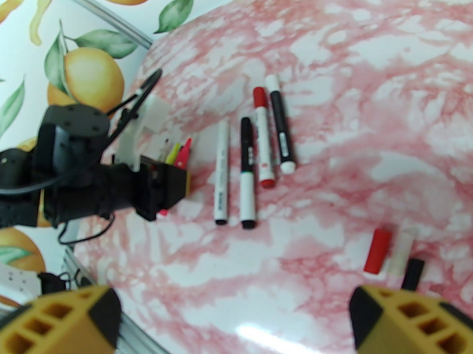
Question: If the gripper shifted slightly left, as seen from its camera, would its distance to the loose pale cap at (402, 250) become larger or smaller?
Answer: Larger

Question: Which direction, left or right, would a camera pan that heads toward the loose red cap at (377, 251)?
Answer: Right

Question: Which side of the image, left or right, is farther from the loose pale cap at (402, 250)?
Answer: Left

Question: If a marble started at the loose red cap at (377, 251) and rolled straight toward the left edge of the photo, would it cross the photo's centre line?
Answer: Yes

